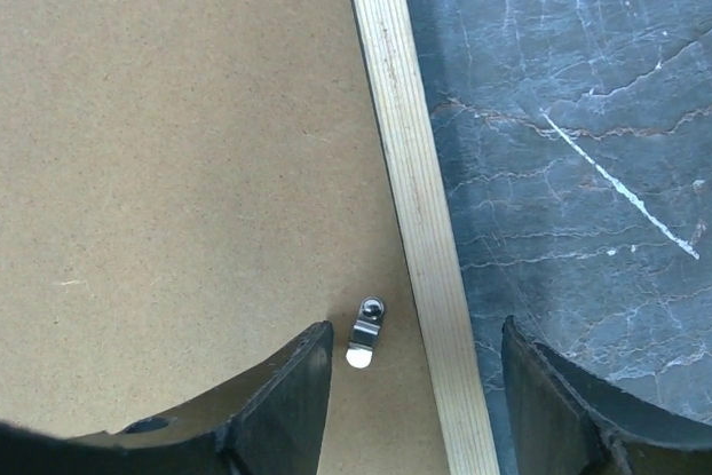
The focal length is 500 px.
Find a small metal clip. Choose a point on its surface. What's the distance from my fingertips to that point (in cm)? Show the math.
Where the fingertips would meet: pixel (416, 332), depth ≈ 15.0 cm
Small metal clip: pixel (365, 331), depth ≈ 15.7 cm
Ahead = object depth - fingertip depth = 15.7 - 15.0 = 0.7 cm
Right of the fingertips ≈ -1.6 cm
Down from the fingertips ≈ 0.1 cm
Distance = sqrt(ahead^2 + right^2 + down^2) = sqrt(0.7^2 + (-1.6)^2 + 0.1^2) = 1.7 cm
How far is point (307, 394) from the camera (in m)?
0.113
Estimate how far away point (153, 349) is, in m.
0.166
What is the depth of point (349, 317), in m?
0.163
